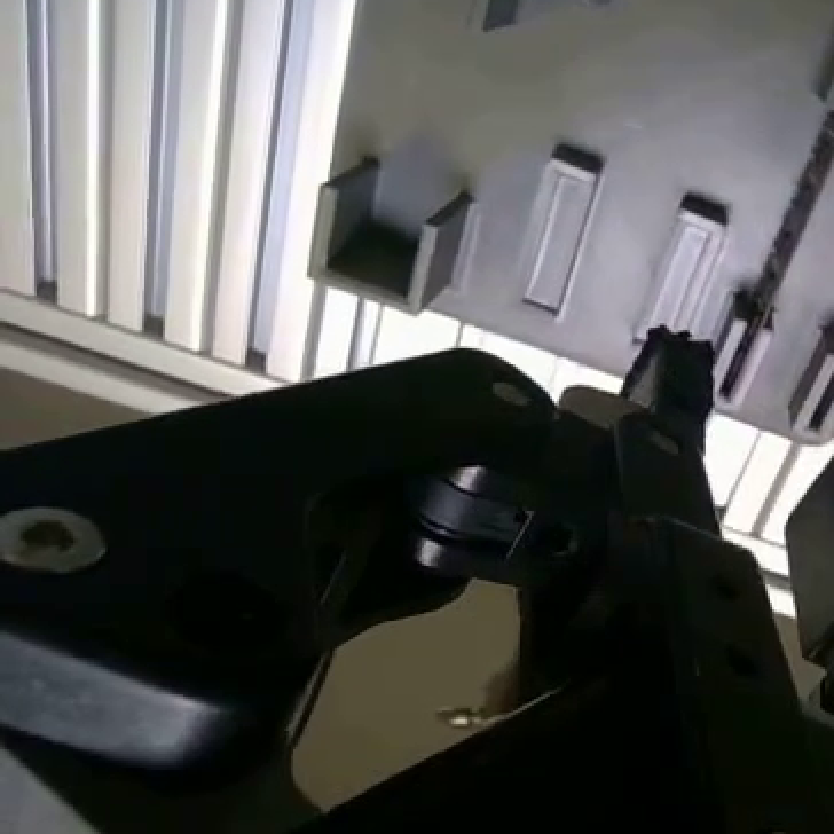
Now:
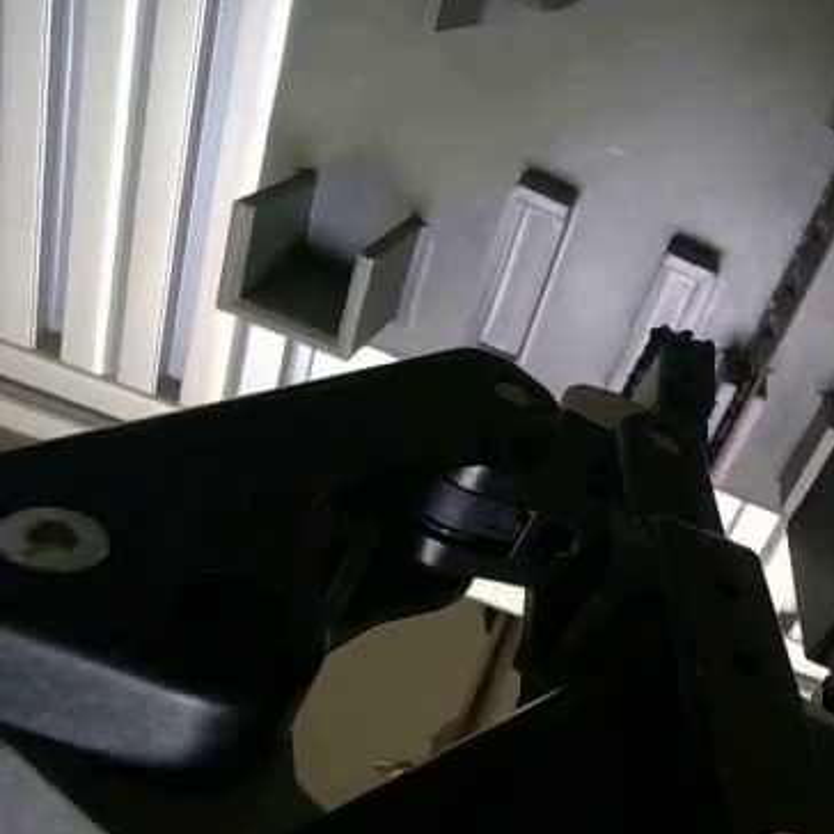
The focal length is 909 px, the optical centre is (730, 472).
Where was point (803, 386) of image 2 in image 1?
[804, 321]
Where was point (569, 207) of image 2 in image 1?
[596, 175]
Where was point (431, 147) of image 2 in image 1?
[477, 131]
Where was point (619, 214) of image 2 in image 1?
[639, 179]
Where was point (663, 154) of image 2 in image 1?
[673, 124]
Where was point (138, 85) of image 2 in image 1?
[227, 94]
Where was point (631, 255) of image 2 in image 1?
[651, 213]
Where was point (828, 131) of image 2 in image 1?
[812, 96]
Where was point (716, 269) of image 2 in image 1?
[724, 221]
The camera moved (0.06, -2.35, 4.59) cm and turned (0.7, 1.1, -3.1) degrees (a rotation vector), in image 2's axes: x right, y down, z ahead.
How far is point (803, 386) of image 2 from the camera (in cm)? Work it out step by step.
Same point in image 1: (804, 321)
Lens distortion: small
With the camera's turn undone = (804, 321) rotated by (-0.7, -1.1, 3.1) degrees = (794, 336)
Disparity in y = 336 - 386 = -50 px
Pixels from centre = 336 - 472 = -136 px
Depth = (focal length × move down - pixels from centre × move ahead) / disparity = (909 × (-2.35) - (-136) × 4.59) / (-50) = (-2136.15 - (-624.24)) / (-50) = -1511.91 / (-50) = 30.2 cm
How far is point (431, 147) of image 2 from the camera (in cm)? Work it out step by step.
Same point in image 1: (477, 131)
Lens distortion: small
With the camera's turn undone = (477, 131) rotated by (-0.7, -1.1, 3.1) degrees = (478, 128)
Disparity in x = 478 - 431 = 47 px
Pixels from centre = 478 - 730 = -252 px
Depth = (focal length × move right - pixels from centre × move ahead) / disparity = (909 × 0.06 - (-252) × 4.59) / 47 = (54.54 - (-1156.68)) / 47 = 1211.22 / 47 = 25.8 cm
